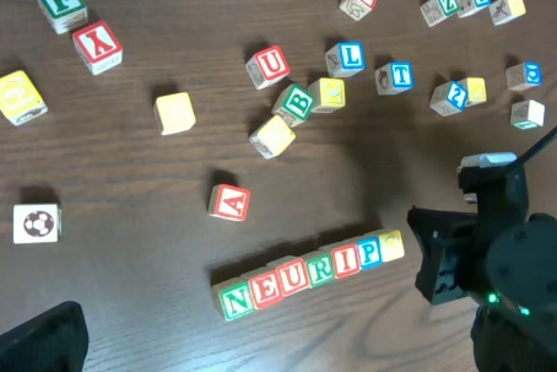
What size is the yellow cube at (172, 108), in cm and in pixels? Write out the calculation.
Physical size ≈ 3.4 cm
Opposite edges: (169, 94), (179, 131)
Size in pixels = sqrt((179 - 169)^2 + (131 - 94)^2) = 38 px
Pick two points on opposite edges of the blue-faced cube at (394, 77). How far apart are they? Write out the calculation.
Physical size ≈ 4.3 cm
Opposite edges: (375, 81), (412, 74)
Size in pixels = sqrt((412 - 375)^2 + (81 - 74)^2) = 38 px
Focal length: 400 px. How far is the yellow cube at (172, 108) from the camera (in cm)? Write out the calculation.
Distance from the camera = focal length * physical size / size in pixels = 400 * 3.4 / 38 = 35.8 cm
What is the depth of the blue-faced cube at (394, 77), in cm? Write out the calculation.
Distance from the camera = focal length * physical size / size in pixels = 400 * 4.3 / 38 = 45.3 cm
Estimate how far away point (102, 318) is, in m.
0.355
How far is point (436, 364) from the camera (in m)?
0.491
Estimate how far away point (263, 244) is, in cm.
41.8
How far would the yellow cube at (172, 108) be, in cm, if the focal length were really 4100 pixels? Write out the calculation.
Distance from the camera = focal length * physical size / size in pixels = 4100 * 3.4 / 38 = 366.8 cm
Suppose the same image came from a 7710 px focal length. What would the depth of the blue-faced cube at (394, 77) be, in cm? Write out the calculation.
Distance from the camera = focal length * physical size / size in pixels = 7710 * 4.3 / 38 = 872.4 cm
